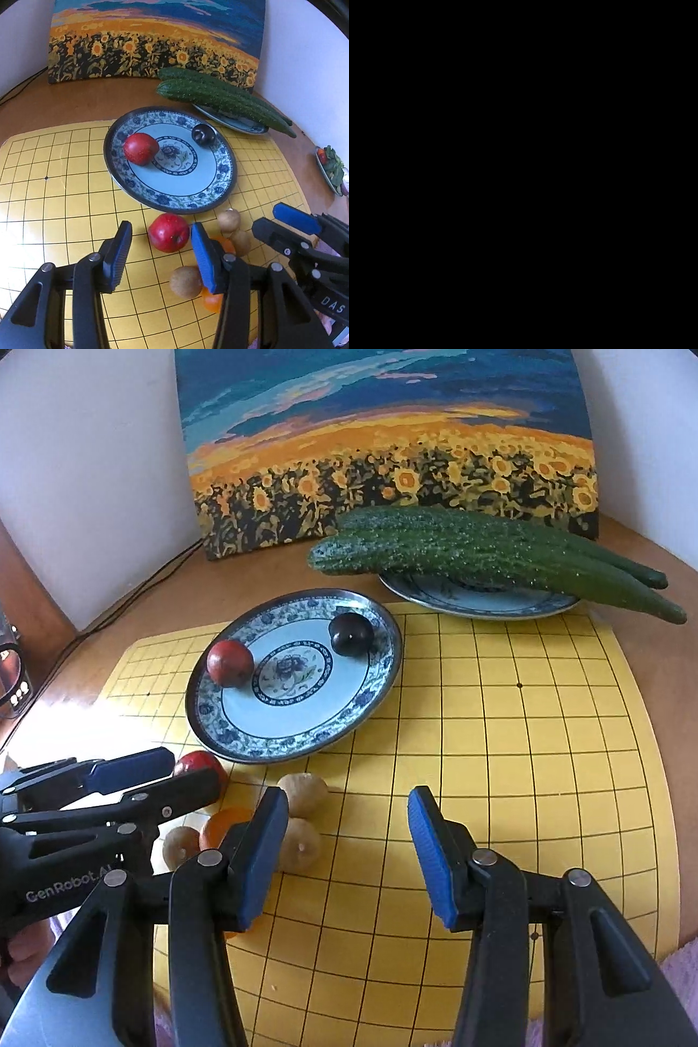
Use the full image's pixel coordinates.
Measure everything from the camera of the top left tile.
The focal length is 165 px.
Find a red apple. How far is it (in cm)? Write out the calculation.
Position in the image: (140, 148)
Edges: (125, 140), (154, 156)
Apparent size = √((154 − 125)² + (156 − 140)²) = 33 px
Actual size ≈ 3.1 cm
Depth = focal length × actual size ÷ apparent size = 165 × 3.1 ÷ 33 = 15.5 cm
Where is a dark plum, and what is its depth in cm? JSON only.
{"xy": [203, 134], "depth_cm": 17.8}
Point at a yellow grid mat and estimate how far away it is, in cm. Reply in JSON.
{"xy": [60, 188], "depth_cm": 13.8}
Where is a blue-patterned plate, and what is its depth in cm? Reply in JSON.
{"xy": [221, 172], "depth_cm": 17.8}
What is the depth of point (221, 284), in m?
0.062
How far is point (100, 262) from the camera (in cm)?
7.2
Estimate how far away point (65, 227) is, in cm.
12.1
